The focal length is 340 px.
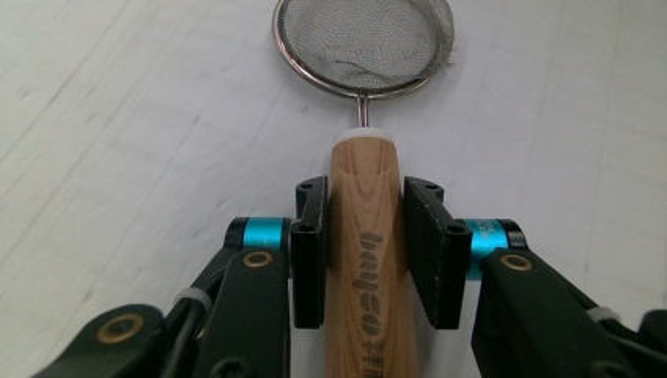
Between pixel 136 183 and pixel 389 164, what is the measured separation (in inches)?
3.47

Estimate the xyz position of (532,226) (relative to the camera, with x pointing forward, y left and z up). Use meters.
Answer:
(0.115, -0.067, -0.012)

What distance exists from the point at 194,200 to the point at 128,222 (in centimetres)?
2.2

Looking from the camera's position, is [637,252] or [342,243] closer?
[342,243]

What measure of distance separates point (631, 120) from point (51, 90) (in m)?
0.225

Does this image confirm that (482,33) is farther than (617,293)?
Yes

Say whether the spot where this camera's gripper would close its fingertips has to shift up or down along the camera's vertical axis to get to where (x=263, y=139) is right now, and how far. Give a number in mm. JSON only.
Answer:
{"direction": "up", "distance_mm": 26}

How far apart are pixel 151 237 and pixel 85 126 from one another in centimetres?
5.3

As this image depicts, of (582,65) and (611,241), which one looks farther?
(582,65)

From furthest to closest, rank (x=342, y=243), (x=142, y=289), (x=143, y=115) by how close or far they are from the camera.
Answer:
(x=143, y=115)
(x=142, y=289)
(x=342, y=243)

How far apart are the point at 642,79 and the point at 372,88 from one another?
11.4 cm

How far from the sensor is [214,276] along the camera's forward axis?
0.228ft

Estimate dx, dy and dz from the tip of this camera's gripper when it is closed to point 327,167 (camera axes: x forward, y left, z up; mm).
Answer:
(8, 12, 15)

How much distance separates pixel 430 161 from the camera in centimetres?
12.3

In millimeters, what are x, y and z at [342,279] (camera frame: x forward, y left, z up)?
(81, -2, -21)

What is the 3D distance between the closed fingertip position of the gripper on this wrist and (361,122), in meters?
0.030

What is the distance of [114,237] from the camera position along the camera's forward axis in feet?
0.367

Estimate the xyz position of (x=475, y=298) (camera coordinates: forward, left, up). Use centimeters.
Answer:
(9.3, -3.9, -3.0)

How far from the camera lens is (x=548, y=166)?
123mm

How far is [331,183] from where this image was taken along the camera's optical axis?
98 mm

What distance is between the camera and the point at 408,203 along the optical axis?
0.291 ft

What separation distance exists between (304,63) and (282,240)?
0.076 m

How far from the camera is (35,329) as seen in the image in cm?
10.2

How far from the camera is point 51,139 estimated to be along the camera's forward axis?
12.4 cm

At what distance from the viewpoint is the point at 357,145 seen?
9.6cm

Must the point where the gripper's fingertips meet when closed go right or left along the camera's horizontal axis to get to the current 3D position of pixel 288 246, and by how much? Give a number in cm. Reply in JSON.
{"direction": "left", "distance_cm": 2.0}

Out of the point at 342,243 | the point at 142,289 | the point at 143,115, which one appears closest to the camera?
the point at 342,243
